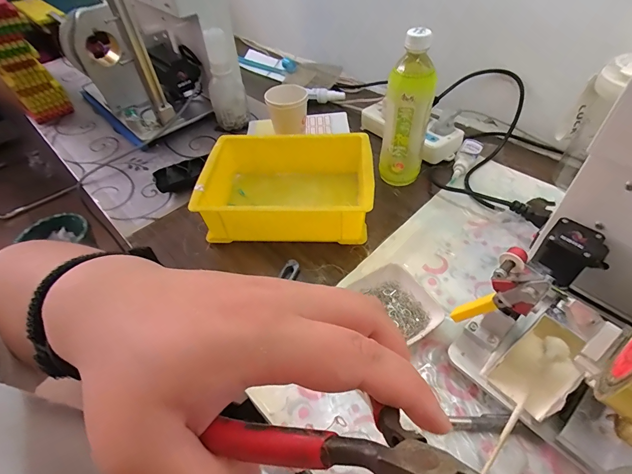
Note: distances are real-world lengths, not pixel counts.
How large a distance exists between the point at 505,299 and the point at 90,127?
0.86 metres

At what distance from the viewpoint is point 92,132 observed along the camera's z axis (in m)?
0.76

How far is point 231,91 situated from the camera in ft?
2.18

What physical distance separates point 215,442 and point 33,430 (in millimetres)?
126

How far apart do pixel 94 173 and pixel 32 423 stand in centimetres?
58.3

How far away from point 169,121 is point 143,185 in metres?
0.17

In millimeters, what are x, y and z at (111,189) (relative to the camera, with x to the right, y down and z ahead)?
(-365, -85, 617)

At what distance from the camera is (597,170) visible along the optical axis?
313 millimetres

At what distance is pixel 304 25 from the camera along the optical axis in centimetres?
116.6

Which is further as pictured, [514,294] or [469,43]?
[469,43]

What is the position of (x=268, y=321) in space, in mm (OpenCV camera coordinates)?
(-16, 29, 119)

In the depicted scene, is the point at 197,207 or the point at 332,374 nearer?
the point at 332,374

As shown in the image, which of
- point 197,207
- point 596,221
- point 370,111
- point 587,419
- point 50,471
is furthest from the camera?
point 370,111

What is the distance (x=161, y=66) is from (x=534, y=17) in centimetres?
69.4

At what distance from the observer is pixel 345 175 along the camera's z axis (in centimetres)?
58.0

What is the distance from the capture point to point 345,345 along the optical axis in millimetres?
117

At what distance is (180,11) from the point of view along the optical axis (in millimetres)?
611

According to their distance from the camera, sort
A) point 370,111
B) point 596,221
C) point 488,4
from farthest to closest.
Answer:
point 370,111, point 488,4, point 596,221

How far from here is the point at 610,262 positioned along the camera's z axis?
35.8 centimetres

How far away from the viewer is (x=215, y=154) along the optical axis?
53.4 centimetres

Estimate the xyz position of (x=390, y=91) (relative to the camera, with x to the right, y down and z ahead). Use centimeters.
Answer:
(10.2, -20.0, 47.6)

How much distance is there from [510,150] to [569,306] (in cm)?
41.4

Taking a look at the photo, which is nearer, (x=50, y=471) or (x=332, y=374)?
(x=332, y=374)
